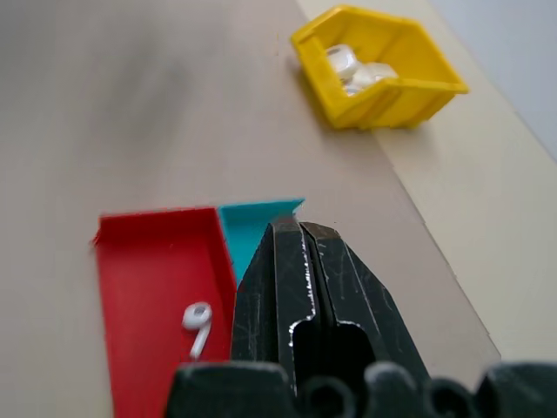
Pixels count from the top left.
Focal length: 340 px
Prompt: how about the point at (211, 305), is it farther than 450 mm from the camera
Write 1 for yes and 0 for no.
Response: 0

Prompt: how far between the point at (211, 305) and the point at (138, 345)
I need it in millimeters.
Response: 48 mm

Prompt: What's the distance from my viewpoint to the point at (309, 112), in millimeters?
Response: 374 mm

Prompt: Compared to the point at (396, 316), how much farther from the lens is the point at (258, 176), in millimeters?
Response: 237 mm

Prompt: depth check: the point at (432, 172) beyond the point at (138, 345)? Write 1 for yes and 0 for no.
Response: 1

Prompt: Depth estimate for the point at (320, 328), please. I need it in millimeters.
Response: 60 mm

